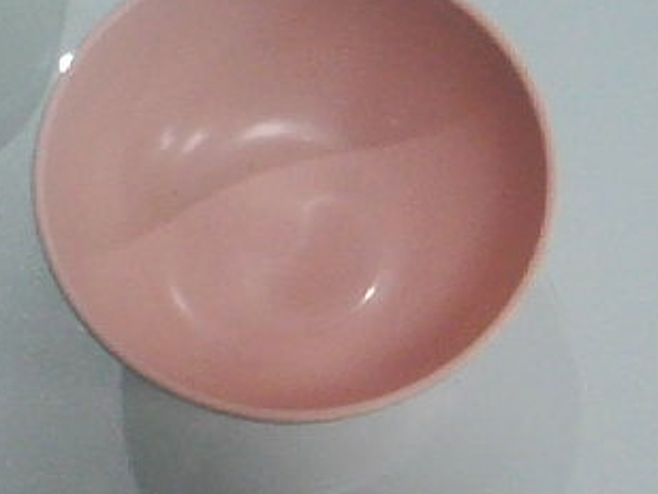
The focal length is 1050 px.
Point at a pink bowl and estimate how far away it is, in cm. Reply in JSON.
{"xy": [293, 165], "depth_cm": 32.6}
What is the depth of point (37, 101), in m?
0.347
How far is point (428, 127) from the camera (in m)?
0.325
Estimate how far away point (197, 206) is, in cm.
32.1
